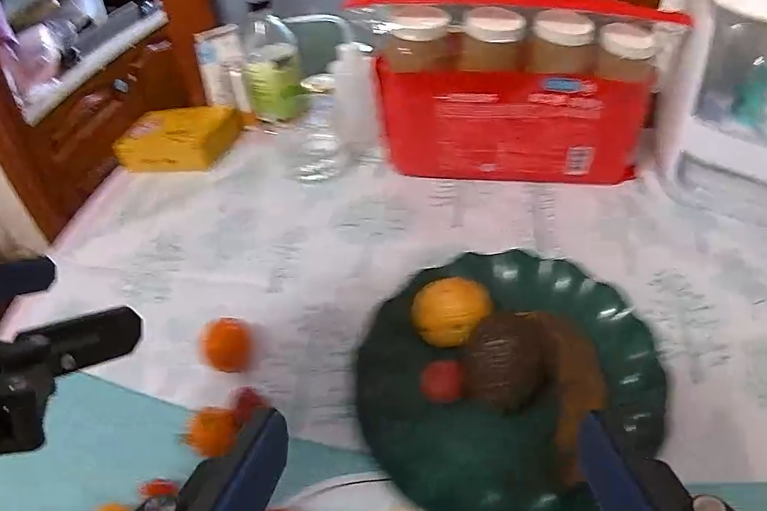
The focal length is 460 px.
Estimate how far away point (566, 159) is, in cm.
47.3
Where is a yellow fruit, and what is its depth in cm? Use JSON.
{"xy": [445, 312], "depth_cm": 33.6}
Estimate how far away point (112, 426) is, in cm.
32.5
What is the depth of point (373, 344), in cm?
35.1
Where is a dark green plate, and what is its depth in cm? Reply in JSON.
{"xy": [483, 469], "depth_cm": 30.0}
